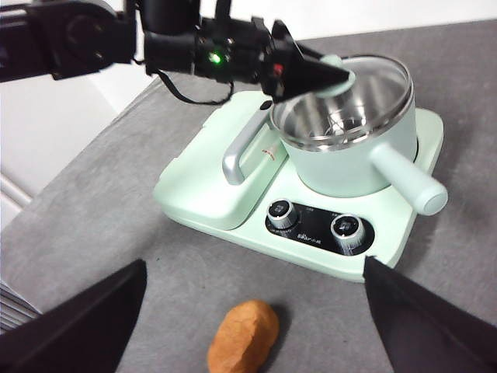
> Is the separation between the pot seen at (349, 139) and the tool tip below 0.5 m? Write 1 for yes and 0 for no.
1
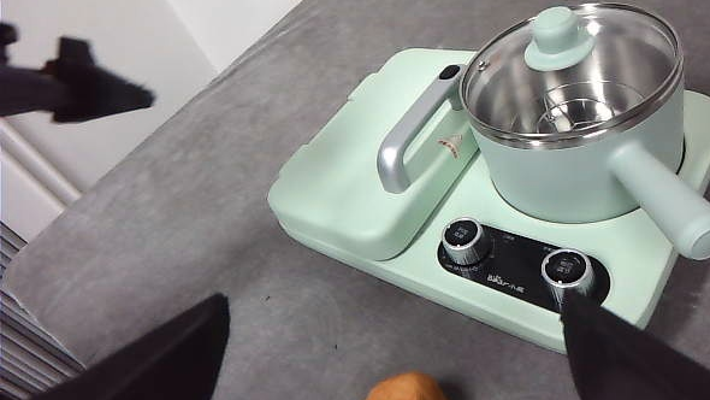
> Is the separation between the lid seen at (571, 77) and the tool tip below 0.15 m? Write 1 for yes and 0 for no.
0
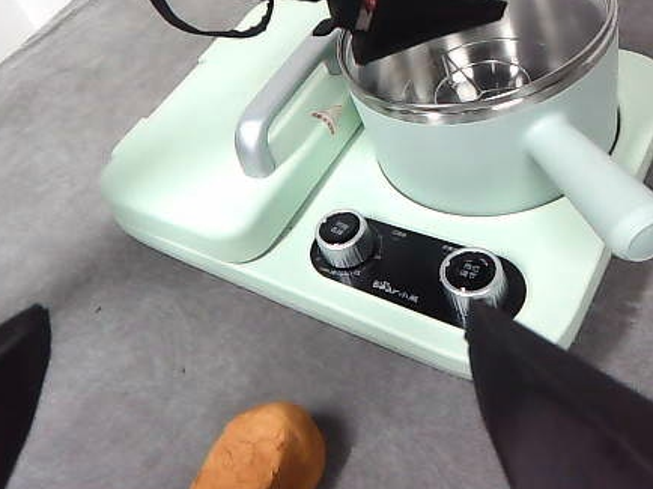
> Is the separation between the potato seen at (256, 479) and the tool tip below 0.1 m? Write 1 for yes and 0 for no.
0
